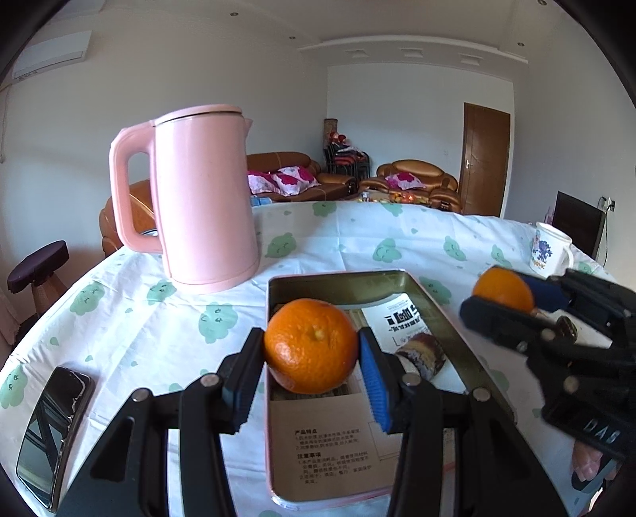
[request] Depth reading at the point at (x=143, y=201)? Use a full sentence.
[reply] From the lens, the point at (x=143, y=201) is about 0.98 meters away.
[request] Of the point at (x=152, y=196) and the point at (x=339, y=158), which is a longer way from the camera? Use a full sentence.
[reply] Of the point at (x=152, y=196) and the point at (x=339, y=158), the one sitting further away is the point at (x=339, y=158).
[request] I'd like the distance from the camera to the point at (x=494, y=287). Use a full sentence.
[reply] The image puts the point at (x=494, y=287) at a depth of 0.10 meters.
